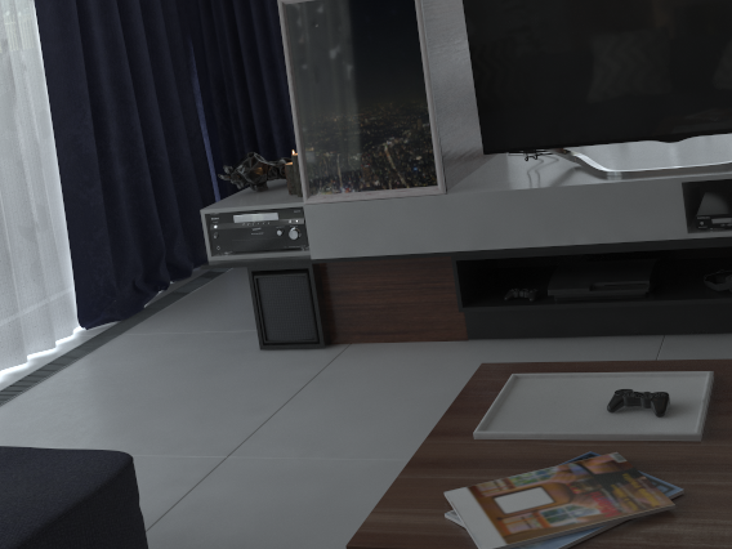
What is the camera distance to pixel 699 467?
6.29 ft

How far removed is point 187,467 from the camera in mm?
3154

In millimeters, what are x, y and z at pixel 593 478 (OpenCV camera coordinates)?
(366, 324, 1904)

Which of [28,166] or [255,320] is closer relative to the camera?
[255,320]

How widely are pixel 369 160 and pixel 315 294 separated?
511mm

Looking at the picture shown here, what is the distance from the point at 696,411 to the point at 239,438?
1.53 m

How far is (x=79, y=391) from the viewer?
3932 millimetres

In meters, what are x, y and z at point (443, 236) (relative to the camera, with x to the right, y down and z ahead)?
(0.25, -0.12, 3.69)

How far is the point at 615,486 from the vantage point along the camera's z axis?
1867mm

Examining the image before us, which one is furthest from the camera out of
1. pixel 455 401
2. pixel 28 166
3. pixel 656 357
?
pixel 28 166

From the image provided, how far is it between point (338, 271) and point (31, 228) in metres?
1.25

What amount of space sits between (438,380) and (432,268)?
447mm

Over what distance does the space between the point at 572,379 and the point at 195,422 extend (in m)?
1.46

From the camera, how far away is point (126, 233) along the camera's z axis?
4930mm

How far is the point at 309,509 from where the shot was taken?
2794mm

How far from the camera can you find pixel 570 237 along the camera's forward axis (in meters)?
3.54

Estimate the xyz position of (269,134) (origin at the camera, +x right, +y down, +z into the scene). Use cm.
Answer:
(-47, -67, 549)

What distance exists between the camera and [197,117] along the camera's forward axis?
17.9ft

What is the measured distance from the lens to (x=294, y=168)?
3.98 metres

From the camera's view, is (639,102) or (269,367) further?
(269,367)

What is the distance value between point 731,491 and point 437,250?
6.45 ft

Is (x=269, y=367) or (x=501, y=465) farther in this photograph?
(x=269, y=367)

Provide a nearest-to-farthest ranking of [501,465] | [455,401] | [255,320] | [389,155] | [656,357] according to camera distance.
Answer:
[501,465]
[455,401]
[656,357]
[389,155]
[255,320]
